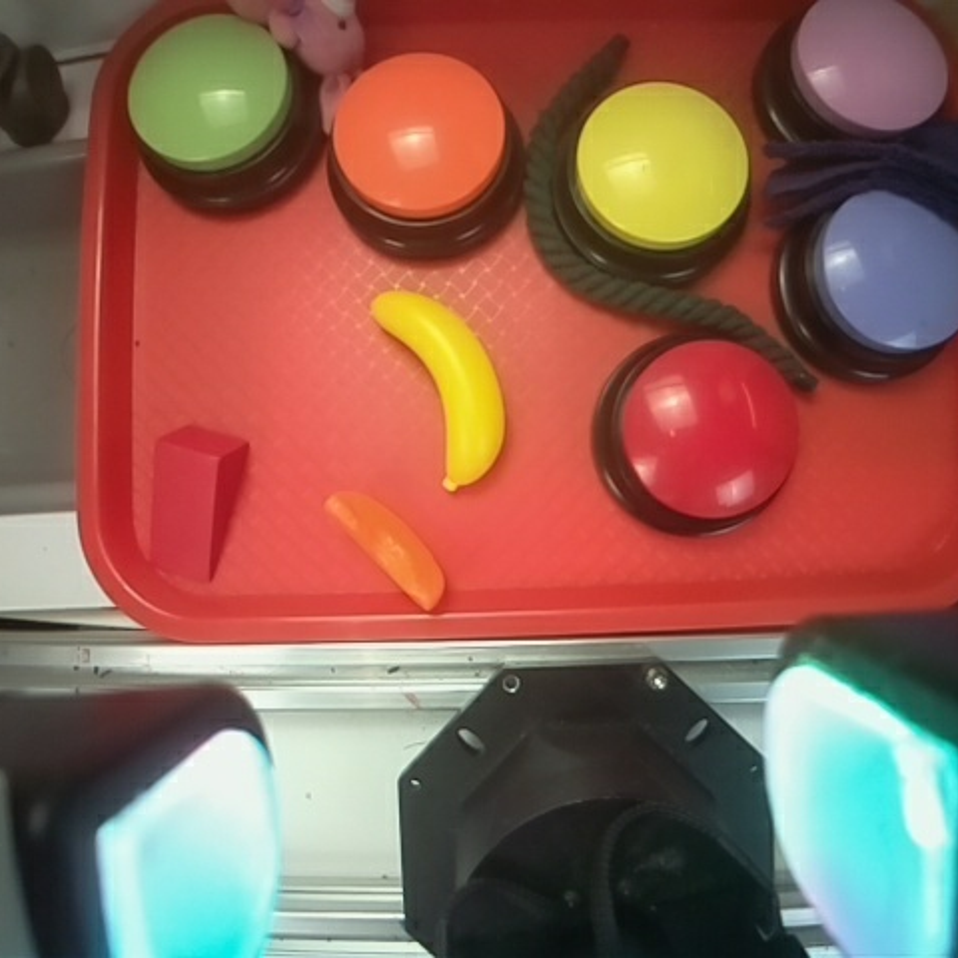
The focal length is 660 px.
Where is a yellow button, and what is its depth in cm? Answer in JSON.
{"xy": [661, 164], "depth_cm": 25.9}
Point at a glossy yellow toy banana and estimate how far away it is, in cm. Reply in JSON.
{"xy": [448, 348], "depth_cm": 27.1}
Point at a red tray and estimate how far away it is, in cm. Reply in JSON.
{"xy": [234, 328], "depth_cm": 28.9}
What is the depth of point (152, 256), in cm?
29.0
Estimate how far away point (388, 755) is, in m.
0.283
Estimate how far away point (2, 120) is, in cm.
27.6
